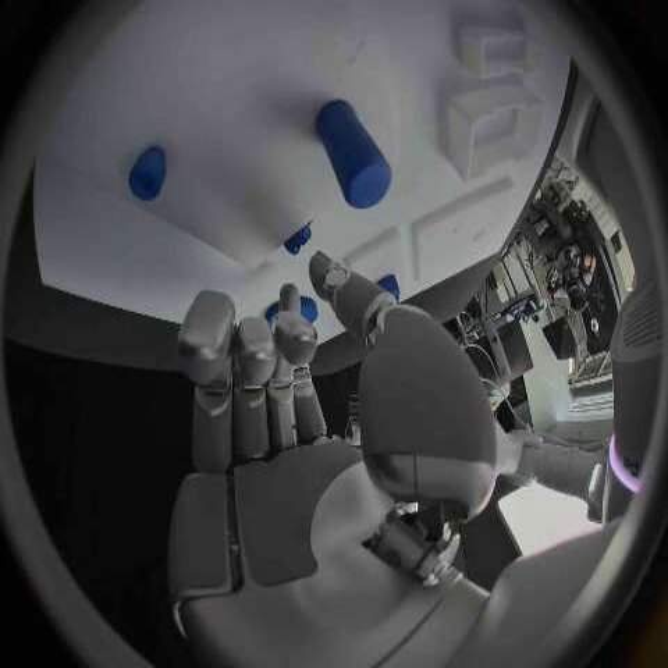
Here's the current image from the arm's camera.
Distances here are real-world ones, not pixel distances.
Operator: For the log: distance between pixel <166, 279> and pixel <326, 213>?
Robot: 12.7 cm
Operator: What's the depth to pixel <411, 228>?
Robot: 15.0 cm
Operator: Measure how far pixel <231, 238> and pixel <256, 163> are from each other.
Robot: 4.1 cm
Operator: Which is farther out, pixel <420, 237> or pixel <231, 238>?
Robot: Pixel <420, 237>
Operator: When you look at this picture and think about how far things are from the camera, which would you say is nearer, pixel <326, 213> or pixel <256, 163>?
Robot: Pixel <256, 163>
